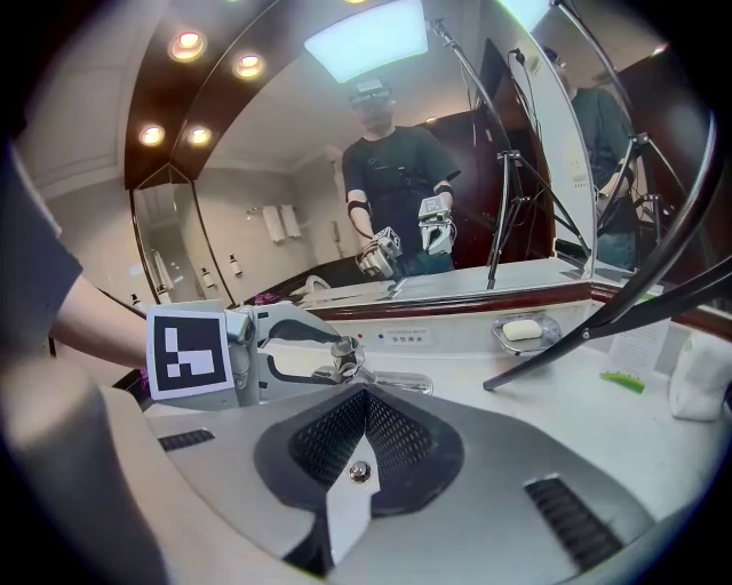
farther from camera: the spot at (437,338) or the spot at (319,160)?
the spot at (319,160)
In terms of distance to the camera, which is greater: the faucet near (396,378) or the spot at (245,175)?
the spot at (245,175)
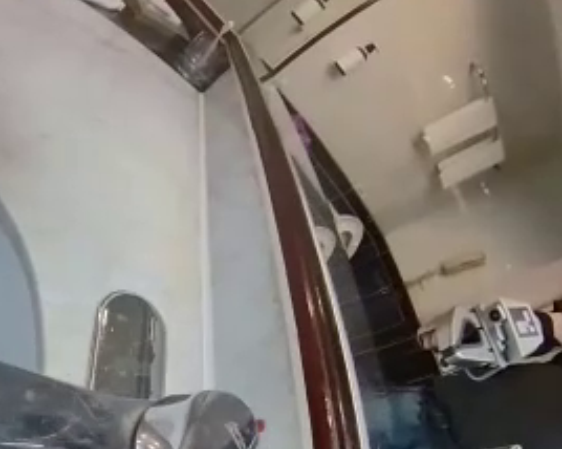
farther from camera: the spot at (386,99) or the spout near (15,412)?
the spot at (386,99)
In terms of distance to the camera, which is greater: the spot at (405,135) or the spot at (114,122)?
the spot at (405,135)
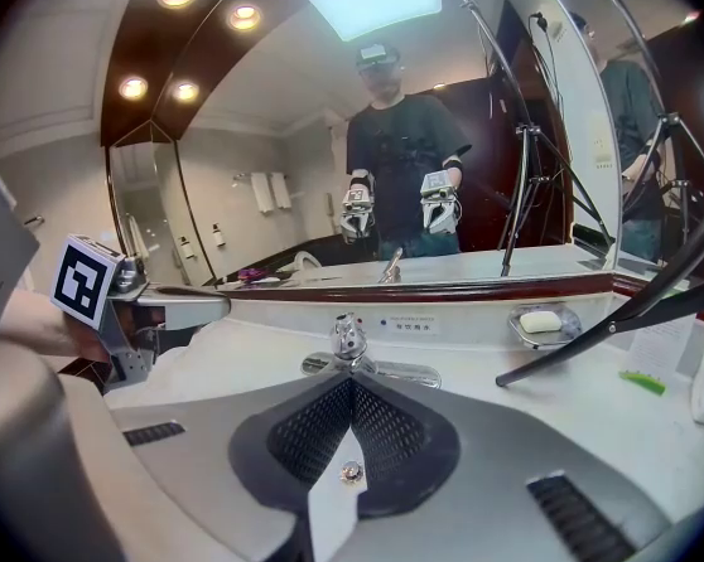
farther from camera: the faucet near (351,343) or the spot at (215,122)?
the spot at (215,122)
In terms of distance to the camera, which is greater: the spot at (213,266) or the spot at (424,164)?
the spot at (213,266)
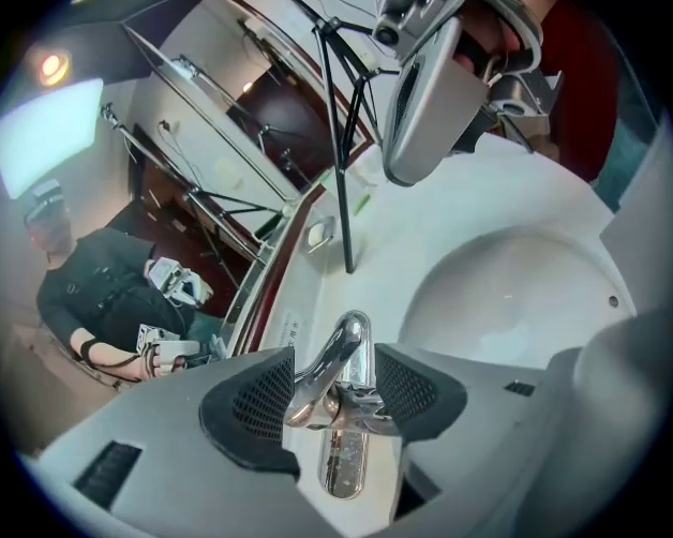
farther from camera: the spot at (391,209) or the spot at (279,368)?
the spot at (391,209)
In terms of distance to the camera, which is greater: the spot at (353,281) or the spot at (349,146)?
the spot at (353,281)
